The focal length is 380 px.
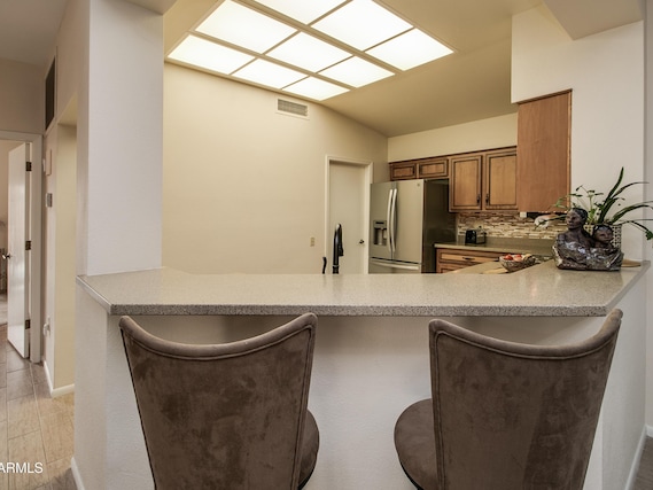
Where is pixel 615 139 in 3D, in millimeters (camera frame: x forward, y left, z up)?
(2165, -1662, 606)

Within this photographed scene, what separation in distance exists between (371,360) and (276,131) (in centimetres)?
338

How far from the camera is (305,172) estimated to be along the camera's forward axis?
4.48m

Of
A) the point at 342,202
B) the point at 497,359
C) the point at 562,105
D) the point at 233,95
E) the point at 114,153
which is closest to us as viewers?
the point at 497,359

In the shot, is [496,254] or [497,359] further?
[496,254]

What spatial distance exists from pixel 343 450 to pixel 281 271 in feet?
9.87

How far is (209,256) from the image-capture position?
12.2ft

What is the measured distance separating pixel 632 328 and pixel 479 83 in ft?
8.96

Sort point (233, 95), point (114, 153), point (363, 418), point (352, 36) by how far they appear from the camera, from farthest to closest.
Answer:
point (233, 95) → point (352, 36) → point (114, 153) → point (363, 418)

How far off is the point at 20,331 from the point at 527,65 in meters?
4.75

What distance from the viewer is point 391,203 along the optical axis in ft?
15.7

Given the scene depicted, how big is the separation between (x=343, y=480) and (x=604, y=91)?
249 centimetres

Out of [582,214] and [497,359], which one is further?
[582,214]

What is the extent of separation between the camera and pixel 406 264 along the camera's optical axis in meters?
4.64

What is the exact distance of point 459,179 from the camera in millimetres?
4675

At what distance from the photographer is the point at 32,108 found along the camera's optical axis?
10.4 ft

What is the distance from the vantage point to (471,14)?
2.62m

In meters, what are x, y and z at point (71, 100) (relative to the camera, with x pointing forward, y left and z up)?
(2.10, 1.41, 0.80)

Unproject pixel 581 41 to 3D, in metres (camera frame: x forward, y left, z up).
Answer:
(2.29, -1.55, 1.23)

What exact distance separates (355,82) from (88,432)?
3.59m

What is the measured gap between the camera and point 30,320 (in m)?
3.34

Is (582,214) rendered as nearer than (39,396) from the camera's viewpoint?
Yes

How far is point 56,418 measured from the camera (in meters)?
2.50
